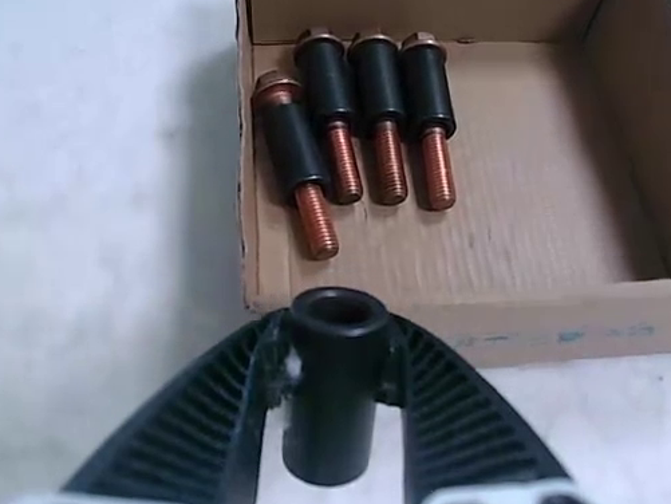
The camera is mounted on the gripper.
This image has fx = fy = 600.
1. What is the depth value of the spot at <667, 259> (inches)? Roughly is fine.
8 in
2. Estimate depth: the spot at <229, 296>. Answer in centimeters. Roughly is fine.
20 cm
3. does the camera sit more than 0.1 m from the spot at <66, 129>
Yes
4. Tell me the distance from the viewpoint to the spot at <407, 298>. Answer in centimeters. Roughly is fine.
15 cm
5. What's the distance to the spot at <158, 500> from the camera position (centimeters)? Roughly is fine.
8 cm
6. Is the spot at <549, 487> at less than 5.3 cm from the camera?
No
